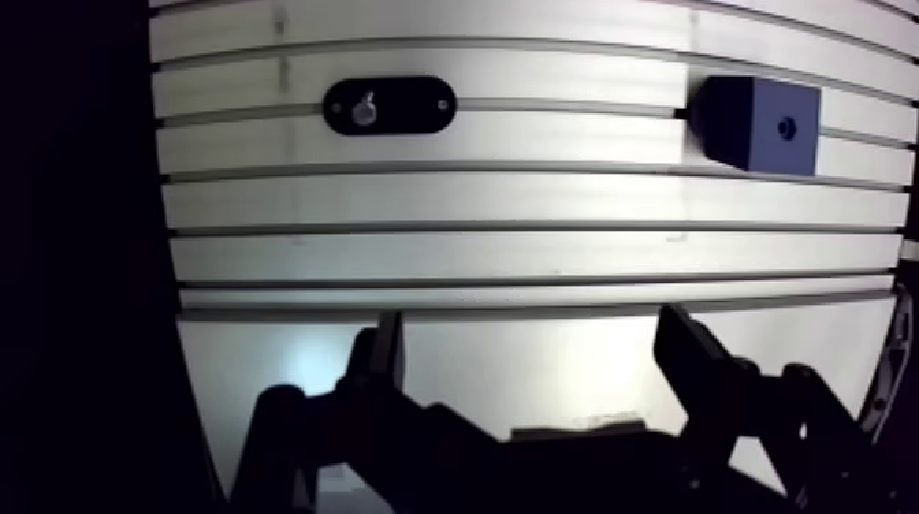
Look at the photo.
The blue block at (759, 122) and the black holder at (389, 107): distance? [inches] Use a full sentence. Between the blue block at (759, 122) and the black holder at (389, 107), the distance is 11.3 inches.
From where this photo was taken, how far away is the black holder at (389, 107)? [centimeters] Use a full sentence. Relative to the camera, the black holder at (389, 107) sits at a depth of 38.9 centimeters.
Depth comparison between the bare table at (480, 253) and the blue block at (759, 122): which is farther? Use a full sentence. Of the two, the bare table at (480, 253) and the blue block at (759, 122), the farther is the bare table.
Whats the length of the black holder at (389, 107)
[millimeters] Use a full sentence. The estimate for the length of the black holder at (389, 107) is 105 millimeters.
